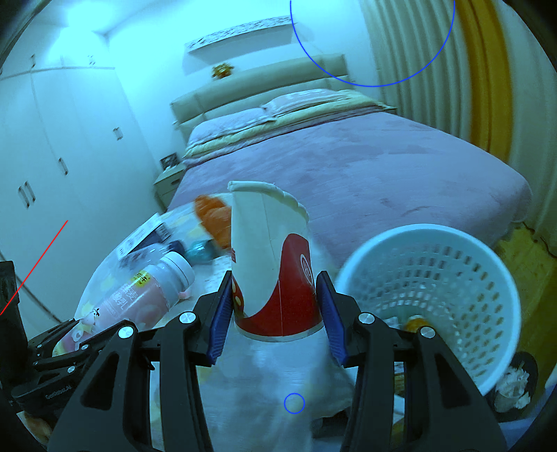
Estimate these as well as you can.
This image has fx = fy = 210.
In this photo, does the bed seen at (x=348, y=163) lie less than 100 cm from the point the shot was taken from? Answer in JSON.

{"result": true}

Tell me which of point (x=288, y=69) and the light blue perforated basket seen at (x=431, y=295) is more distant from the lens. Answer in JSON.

{"result": "point (x=288, y=69)"}

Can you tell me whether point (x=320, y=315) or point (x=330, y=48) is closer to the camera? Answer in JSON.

{"result": "point (x=320, y=315)"}

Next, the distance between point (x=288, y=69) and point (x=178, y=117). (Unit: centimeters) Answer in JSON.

{"result_cm": 121}

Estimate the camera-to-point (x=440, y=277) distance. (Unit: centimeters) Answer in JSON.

{"result_cm": 29}

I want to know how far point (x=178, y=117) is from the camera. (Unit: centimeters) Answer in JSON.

{"result_cm": 180}

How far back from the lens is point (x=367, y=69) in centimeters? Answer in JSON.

{"result_cm": 189}

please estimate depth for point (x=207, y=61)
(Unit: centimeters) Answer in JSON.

{"result_cm": 166}

